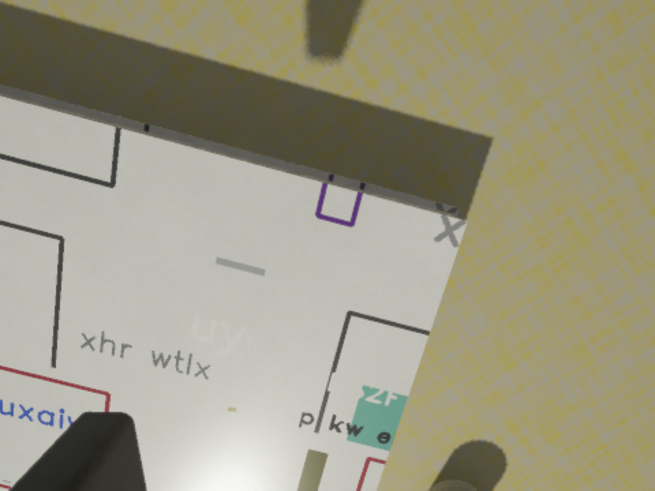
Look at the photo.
If you compare the spot at (49, 92) and the book, the one nearest the gripper jaws is the book.
Measured sideways from the fingers, the position of the spot at (635, 323) is 6.6 cm to the right.
Laterally, the spot at (191, 430) lies away from the gripper tips by 6.5 cm to the left.
The remaining forward travel before the fingers are even with the spot at (191, 430) is 4.8 cm.
